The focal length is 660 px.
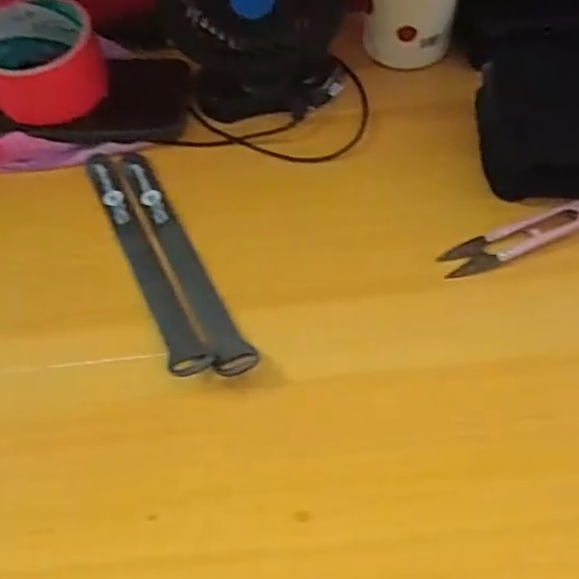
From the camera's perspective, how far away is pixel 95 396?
382 millimetres

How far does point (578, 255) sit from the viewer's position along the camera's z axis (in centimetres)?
39.9

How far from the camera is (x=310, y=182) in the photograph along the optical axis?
0.458 m

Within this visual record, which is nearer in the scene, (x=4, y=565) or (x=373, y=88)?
(x=4, y=565)

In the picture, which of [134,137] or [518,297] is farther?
[134,137]

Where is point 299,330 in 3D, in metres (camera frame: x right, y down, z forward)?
(0.006, 0.025, 0.402)

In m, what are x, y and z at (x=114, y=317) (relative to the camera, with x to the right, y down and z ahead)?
(-0.145, 0.023, 0.549)

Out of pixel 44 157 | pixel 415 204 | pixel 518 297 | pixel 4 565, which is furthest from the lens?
pixel 44 157

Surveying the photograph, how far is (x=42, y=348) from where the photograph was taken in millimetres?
515

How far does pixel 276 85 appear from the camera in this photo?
48.1 centimetres

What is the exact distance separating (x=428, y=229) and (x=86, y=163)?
253 mm

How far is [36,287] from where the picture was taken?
0.513 m

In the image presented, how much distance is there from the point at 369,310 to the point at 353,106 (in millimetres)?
165

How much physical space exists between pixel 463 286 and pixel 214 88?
0.240m

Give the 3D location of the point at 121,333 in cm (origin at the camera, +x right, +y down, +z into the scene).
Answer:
(-14.0, 3.7, 55.3)

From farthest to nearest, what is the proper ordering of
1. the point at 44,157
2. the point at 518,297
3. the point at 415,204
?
1. the point at 44,157
2. the point at 415,204
3. the point at 518,297

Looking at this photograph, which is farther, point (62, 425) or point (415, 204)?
point (415, 204)

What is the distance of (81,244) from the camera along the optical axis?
1.756ft

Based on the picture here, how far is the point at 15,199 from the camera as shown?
1.638 ft

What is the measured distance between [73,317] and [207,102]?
0.202m

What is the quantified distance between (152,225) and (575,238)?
0.910 feet

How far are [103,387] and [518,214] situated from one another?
27.8cm

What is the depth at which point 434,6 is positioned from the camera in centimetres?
45.2
